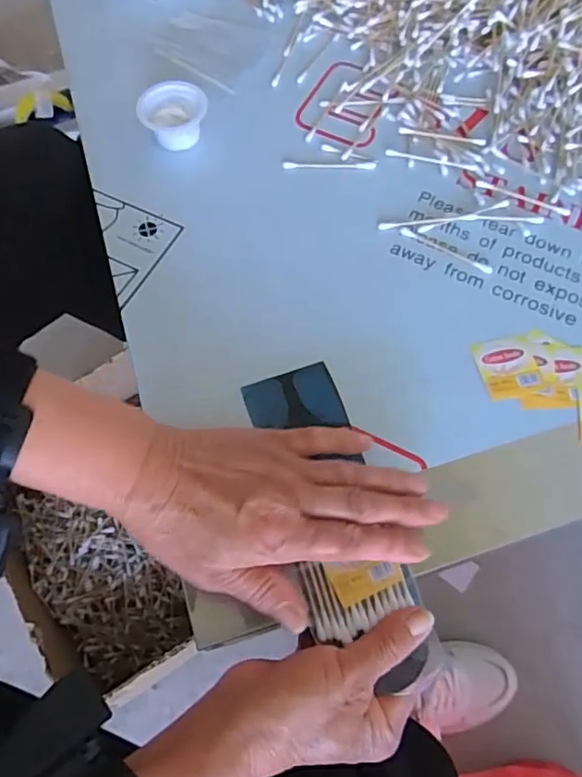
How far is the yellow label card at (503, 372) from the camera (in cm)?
38.1
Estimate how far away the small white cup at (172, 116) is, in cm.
46.3
